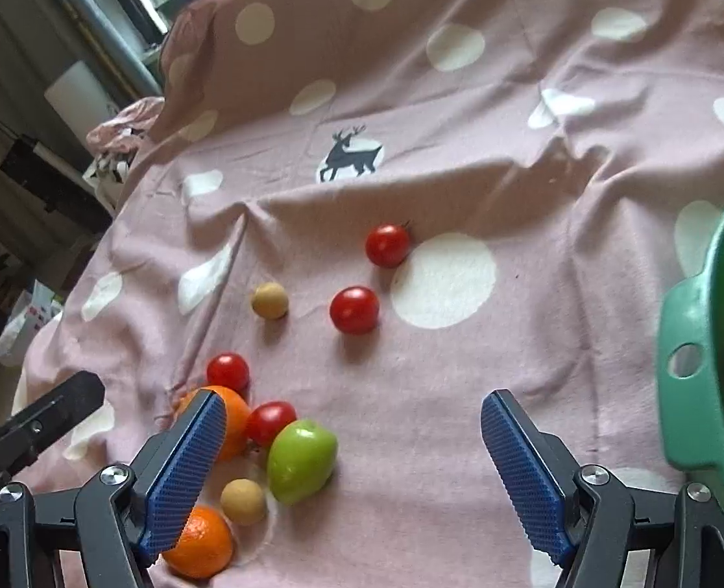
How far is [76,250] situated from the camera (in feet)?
4.979

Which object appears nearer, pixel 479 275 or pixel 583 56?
pixel 479 275

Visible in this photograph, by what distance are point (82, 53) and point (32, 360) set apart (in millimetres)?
1014

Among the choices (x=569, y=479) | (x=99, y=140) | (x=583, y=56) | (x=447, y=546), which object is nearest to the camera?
(x=569, y=479)

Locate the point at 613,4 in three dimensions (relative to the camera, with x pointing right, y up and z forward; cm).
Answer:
(29.3, 33.2, 30.2)

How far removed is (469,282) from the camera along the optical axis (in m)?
0.238

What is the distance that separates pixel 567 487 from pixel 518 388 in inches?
4.77

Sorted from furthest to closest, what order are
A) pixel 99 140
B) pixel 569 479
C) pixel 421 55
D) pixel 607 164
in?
pixel 99 140 → pixel 421 55 → pixel 607 164 → pixel 569 479

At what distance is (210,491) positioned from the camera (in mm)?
213

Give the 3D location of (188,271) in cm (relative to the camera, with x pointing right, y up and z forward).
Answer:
(-15.1, 1.9, 32.6)

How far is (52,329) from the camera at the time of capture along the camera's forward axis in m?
0.433

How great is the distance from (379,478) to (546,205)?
0.189 m

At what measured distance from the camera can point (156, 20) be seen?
3.299 feet

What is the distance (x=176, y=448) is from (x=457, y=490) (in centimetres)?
13.3

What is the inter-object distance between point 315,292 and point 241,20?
1.593 feet

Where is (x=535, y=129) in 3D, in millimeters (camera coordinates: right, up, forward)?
(133, 125, 267)

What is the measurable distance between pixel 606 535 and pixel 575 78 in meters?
0.375

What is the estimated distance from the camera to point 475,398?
0.636 ft

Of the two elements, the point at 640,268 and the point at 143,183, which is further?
the point at 143,183

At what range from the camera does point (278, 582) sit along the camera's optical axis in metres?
0.163

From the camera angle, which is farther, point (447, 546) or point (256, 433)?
point (256, 433)

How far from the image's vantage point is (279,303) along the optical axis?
269 mm

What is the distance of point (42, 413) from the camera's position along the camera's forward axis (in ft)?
0.365
